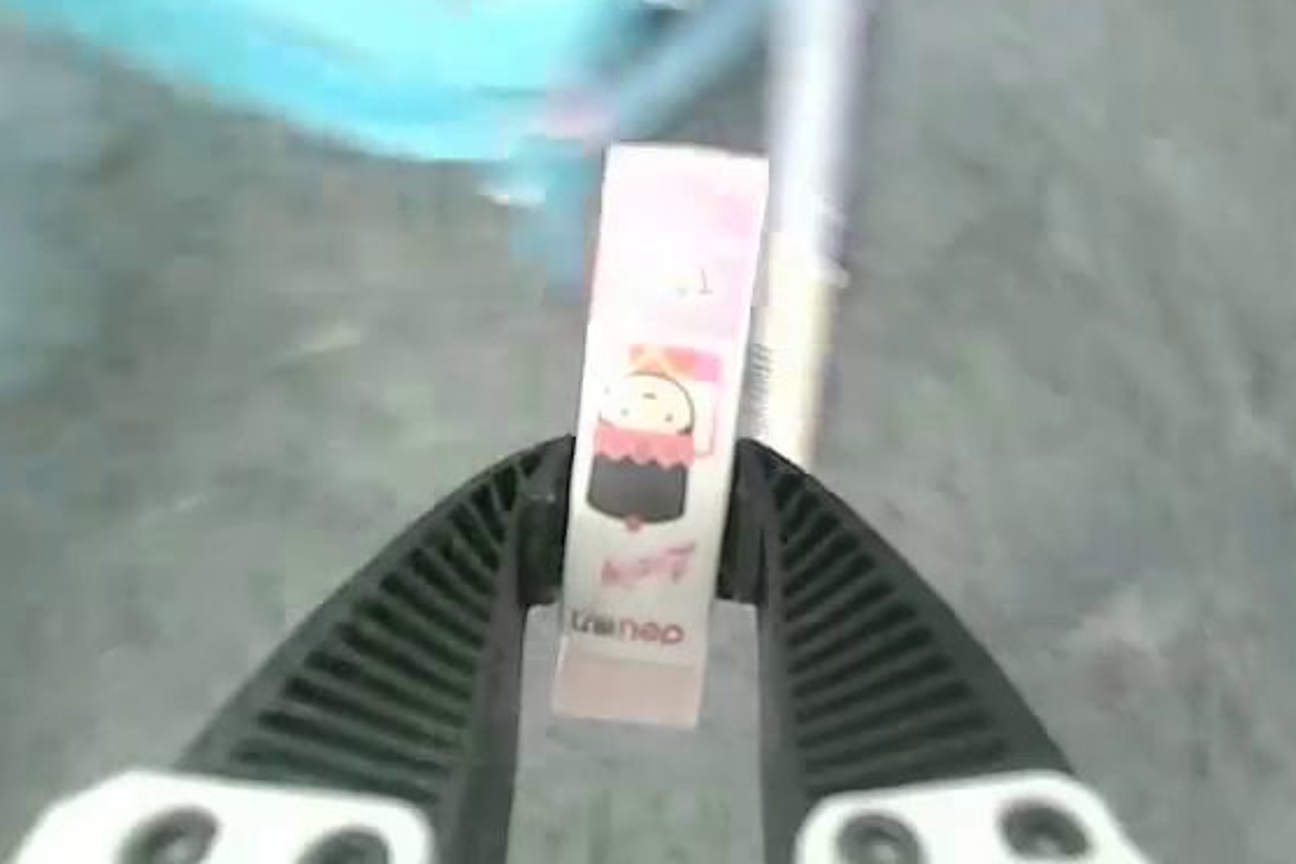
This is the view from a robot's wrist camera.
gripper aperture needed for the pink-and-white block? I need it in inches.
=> 0.7 inches.
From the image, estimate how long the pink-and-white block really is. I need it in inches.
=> 2.6 inches.
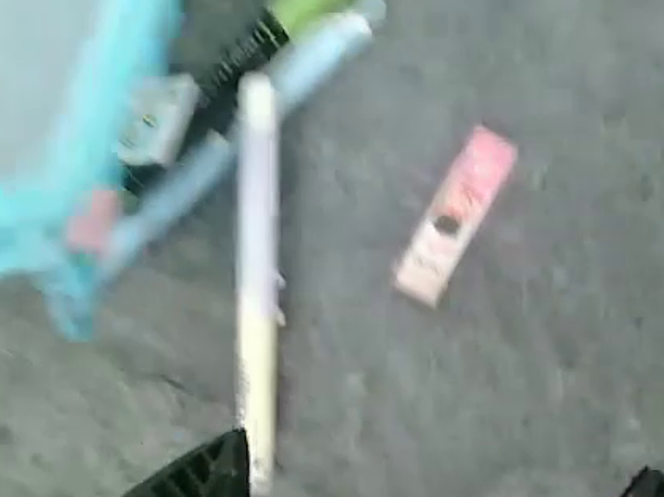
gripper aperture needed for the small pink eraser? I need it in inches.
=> 0.8 inches.
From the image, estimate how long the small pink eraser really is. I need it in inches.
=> 2.4 inches.
